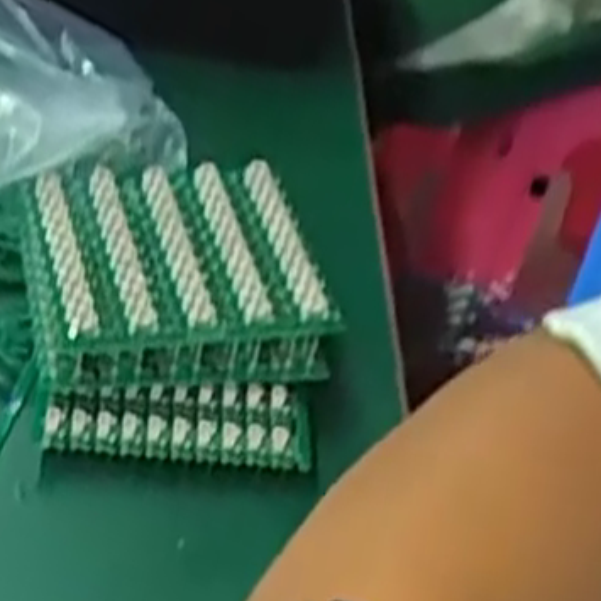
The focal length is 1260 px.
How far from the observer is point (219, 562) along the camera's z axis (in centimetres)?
37.9

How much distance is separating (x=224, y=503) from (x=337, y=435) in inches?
1.68

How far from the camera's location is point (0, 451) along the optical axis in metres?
0.37

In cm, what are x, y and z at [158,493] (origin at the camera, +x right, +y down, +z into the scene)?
(-4.3, 5.8, 37.4)

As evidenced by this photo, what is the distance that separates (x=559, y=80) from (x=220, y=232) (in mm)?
928

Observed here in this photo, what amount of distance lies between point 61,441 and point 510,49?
93.8cm

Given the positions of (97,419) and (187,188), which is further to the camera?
(187,188)

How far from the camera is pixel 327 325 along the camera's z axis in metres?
0.40

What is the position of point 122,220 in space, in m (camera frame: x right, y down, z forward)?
(-0.058, -0.026, 0.410)

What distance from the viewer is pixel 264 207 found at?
431 millimetres

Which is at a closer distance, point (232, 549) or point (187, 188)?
point (232, 549)

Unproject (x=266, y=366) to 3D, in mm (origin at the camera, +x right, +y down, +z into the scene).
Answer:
(-11, 20, 391)

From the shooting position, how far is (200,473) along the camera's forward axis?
0.38m

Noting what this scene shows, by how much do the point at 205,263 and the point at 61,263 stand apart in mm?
46

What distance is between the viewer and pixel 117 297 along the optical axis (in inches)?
15.27

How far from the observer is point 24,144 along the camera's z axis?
1.421ft

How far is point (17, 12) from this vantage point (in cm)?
45.0

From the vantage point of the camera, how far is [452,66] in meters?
1.22

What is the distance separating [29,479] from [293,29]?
0.33 metres
